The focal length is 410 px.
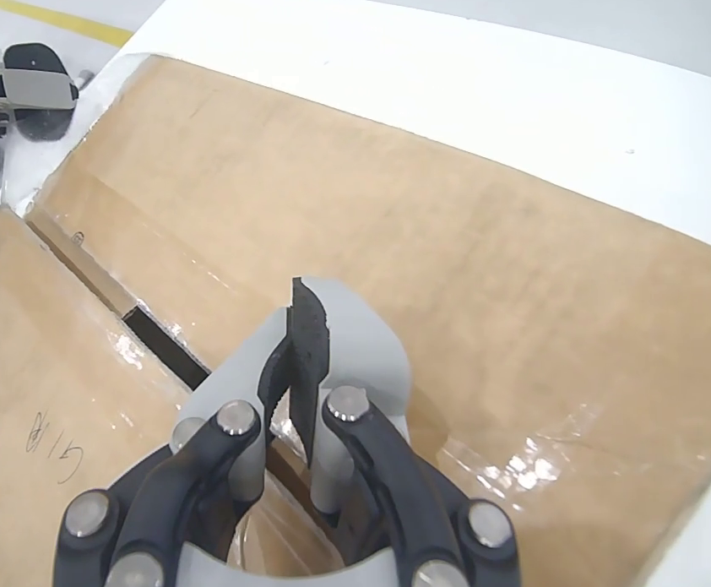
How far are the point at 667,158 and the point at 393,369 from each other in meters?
0.31

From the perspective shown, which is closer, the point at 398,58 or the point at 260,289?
the point at 260,289

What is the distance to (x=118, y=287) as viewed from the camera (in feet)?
0.52

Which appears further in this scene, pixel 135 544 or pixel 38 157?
pixel 38 157

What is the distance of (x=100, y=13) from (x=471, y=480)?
2.70 m

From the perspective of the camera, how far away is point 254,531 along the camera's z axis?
10.8 centimetres

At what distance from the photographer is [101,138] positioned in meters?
0.21

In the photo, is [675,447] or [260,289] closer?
[675,447]

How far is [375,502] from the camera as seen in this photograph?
0.240 feet

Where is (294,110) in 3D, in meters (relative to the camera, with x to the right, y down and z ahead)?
(-0.028, -0.080, 0.177)

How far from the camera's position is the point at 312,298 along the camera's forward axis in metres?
0.11

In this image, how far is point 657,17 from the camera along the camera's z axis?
110.2cm

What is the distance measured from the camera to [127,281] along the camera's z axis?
159 mm

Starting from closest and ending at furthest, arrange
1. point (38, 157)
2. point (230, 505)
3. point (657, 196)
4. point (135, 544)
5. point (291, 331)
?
point (135, 544)
point (230, 505)
point (291, 331)
point (38, 157)
point (657, 196)

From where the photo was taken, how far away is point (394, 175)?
149 mm

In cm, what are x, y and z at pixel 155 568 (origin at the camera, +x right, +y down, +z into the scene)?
(-2.9, 4.1, 5.3)

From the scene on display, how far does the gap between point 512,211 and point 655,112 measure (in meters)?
0.27

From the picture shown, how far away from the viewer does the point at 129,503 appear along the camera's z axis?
66 millimetres

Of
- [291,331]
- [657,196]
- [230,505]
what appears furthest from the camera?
[657,196]

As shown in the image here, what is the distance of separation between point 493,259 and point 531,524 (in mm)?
71

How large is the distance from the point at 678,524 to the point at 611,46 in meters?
1.35

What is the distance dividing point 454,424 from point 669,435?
0.05 metres

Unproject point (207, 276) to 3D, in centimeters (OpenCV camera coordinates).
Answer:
(-5.8, -0.6, 15.0)
